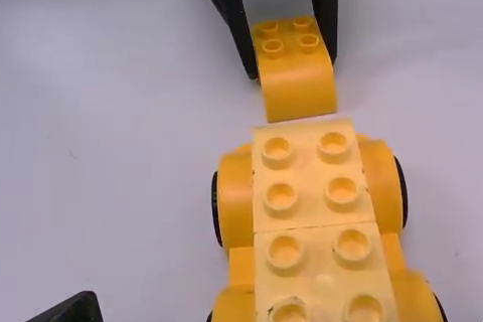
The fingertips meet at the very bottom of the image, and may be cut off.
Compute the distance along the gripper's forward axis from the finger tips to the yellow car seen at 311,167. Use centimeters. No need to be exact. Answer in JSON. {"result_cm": 3}
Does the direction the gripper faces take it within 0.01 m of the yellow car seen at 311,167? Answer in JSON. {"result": false}
